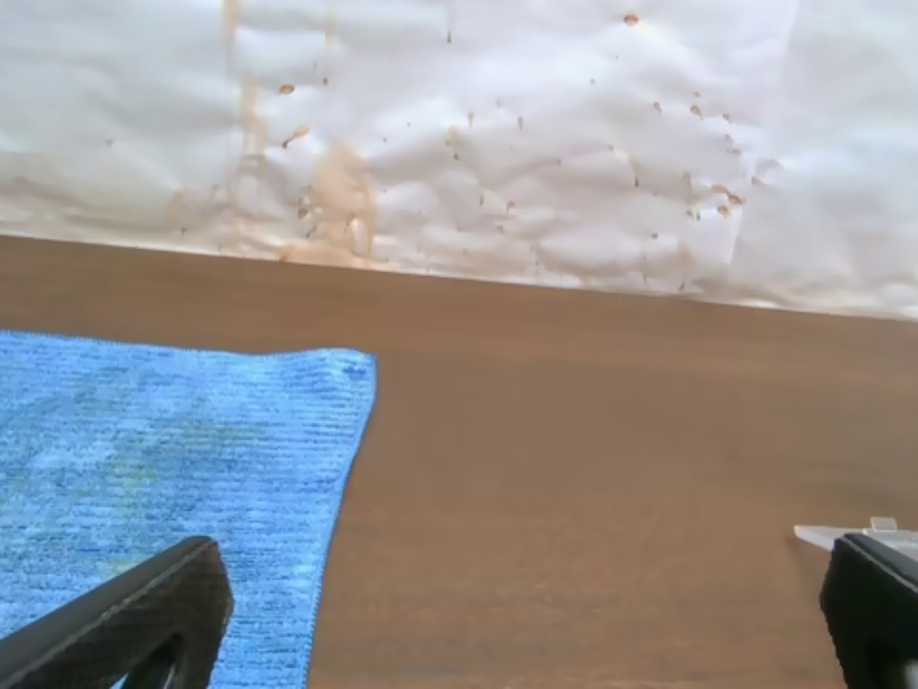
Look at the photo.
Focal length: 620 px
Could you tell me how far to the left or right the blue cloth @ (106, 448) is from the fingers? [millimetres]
Something like 242mm to the left.
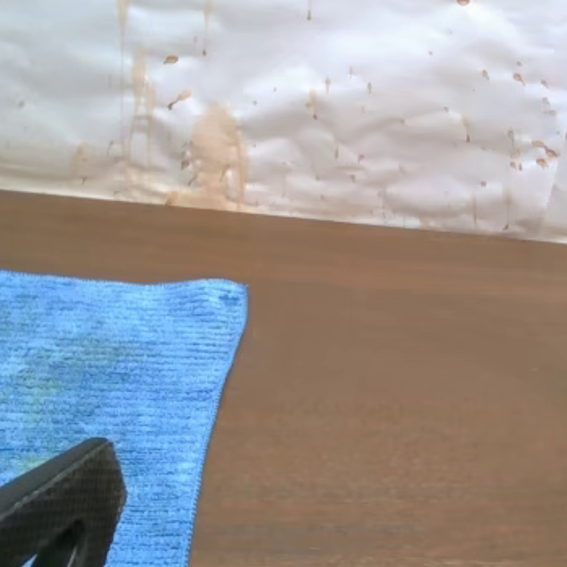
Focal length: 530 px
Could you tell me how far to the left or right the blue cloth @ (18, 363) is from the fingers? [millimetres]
Something like 242mm to the left.
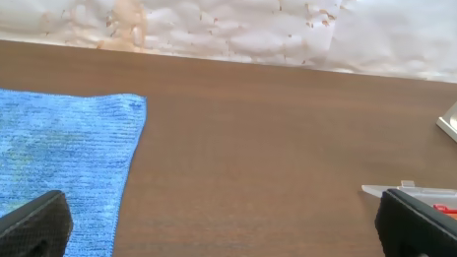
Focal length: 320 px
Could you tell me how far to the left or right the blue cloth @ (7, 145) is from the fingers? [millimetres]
Something like 242mm to the left.
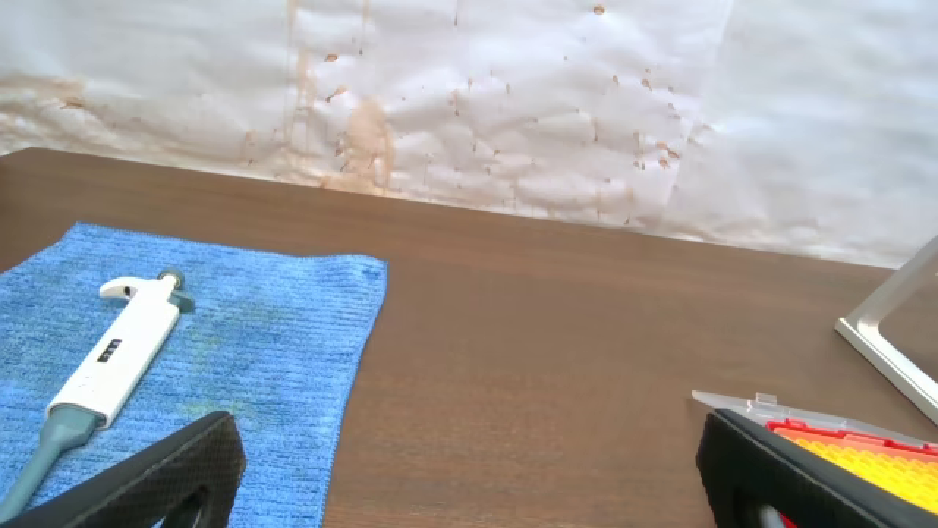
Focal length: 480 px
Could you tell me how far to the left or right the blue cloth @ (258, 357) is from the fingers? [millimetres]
Something like 155mm to the left.
